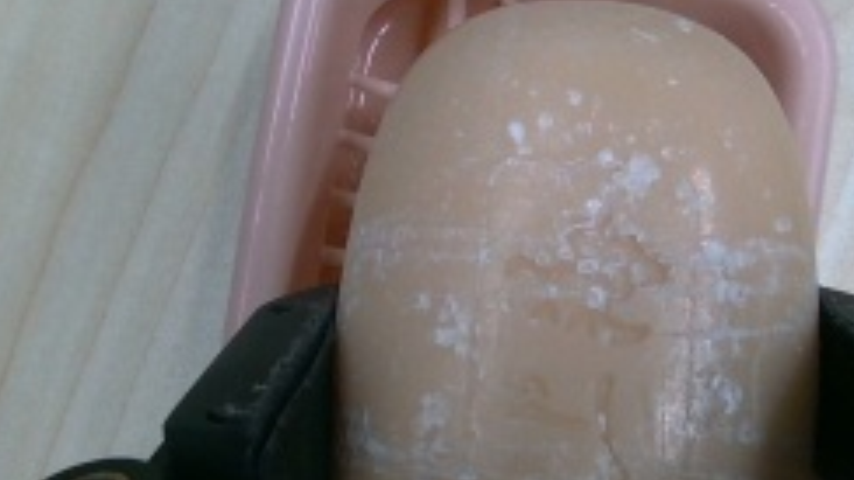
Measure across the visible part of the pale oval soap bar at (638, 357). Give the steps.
Actual size ≈ 5.1 cm
Edges: (340, 352), (816, 360)
Size in pixels = √((816 - 340)² + (360 - 352)²) = 476 px
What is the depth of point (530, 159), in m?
0.076
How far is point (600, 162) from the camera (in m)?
0.076
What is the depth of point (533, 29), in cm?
8.2
